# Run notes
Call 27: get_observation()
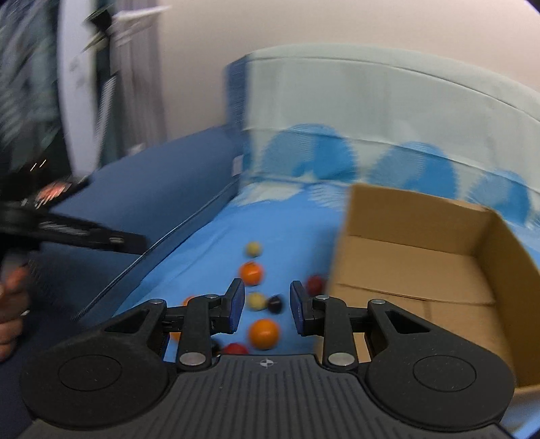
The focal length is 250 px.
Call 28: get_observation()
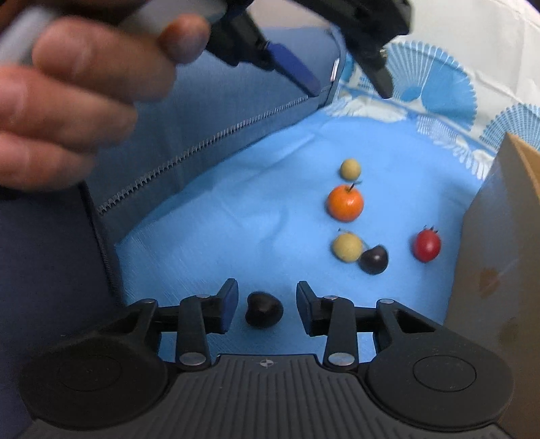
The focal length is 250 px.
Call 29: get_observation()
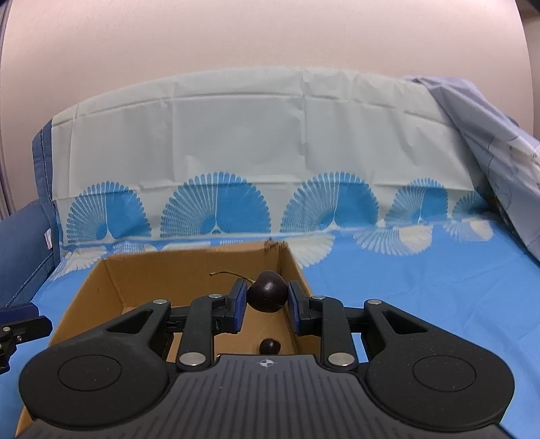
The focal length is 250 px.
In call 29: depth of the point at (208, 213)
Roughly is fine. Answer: 604 mm.
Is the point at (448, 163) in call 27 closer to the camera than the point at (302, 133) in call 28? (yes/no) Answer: No.
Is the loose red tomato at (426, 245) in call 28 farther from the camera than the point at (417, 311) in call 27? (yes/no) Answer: No.
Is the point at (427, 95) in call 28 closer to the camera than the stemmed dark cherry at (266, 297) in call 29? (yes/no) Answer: No.
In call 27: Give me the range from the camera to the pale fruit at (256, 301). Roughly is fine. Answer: 343 mm.
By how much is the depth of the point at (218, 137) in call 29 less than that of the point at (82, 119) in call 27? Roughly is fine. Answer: 88 mm.
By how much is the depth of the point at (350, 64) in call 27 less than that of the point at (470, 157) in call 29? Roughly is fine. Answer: 100 mm.
